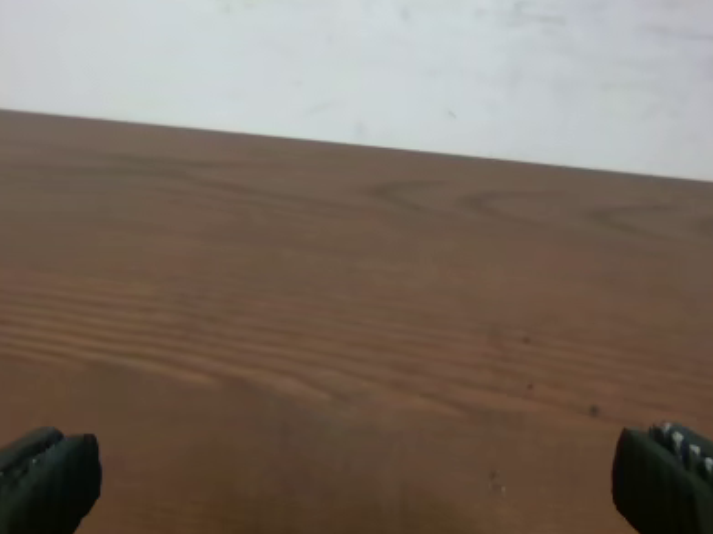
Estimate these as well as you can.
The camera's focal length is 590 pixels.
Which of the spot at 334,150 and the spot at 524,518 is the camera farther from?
the spot at 334,150
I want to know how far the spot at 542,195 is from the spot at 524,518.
339 mm
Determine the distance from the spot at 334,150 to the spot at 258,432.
366 mm
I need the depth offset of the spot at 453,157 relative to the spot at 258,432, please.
297 mm
